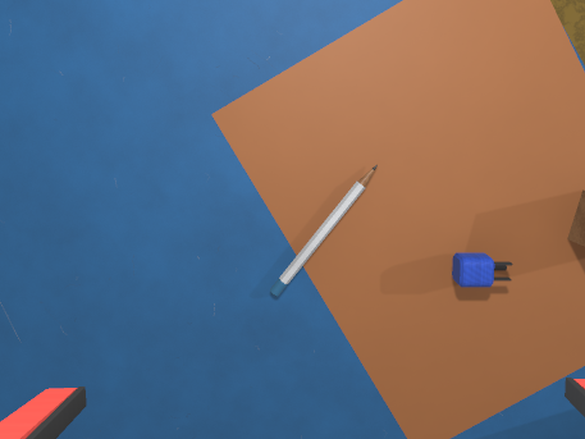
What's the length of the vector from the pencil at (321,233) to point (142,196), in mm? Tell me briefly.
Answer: approx 144 millimetres
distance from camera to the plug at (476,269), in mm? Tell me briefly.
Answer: I'd say 393 millimetres.
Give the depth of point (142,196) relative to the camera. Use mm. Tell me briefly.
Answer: Depth: 427 millimetres.
